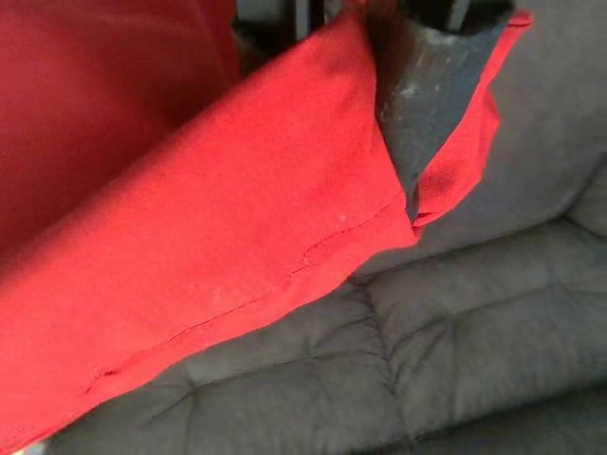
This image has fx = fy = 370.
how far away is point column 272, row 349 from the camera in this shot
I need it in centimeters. 74.2 centimeters or so.
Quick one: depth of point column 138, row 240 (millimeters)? Point column 138, row 240 sits about 60 millimeters away.
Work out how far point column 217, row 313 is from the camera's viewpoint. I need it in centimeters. 7.1 centimeters from the camera.
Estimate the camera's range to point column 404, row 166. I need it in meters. 0.066 meters.
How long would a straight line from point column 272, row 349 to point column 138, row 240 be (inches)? That's roughly 28.4 inches.
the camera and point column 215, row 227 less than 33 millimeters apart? No.
